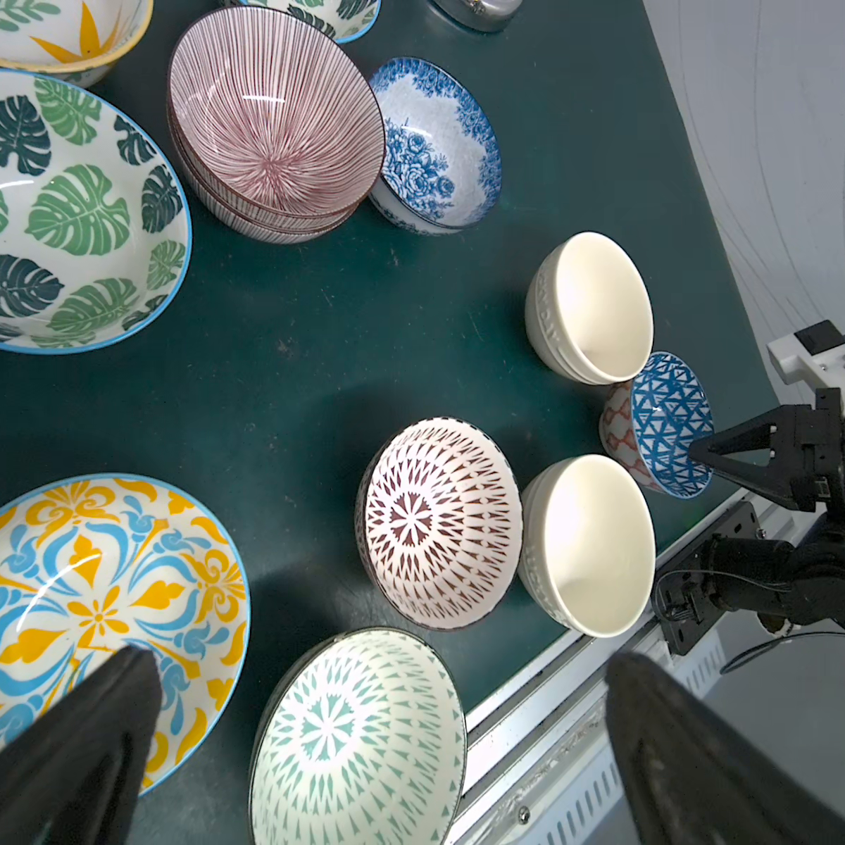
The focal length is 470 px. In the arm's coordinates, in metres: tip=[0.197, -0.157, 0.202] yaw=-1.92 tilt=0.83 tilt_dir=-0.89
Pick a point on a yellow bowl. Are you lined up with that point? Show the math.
Yellow bowl: at (64, 607)
Where the gripper would land, going straight down: (233, 590)
Gap right in the image ≈ -0.067 m
Gap up in the image ≈ -0.008 m
Image right, in the arm's axes = (cos(yaw), sin(yaw)) = (cos(-1.92), sin(-1.92)) = (-0.342, -0.940)
Image up, in the arm's axes = (-sin(yaw), cos(yaw)) = (0.940, -0.342)
Move = gap right × image right + gap up × image up = -0.067 × (-0.342, -0.940) + (-0.008) × (0.940, -0.342) = (0.015, 0.066) m
Target = tip + move = (0.197, -0.157) + (0.015, 0.066) = (0.212, -0.091) m
Length of the move = √(0.015² + 0.066²) = 0.068 m
Lined up (within 0.02 m)? 0.068 ≥ 0.02, so no
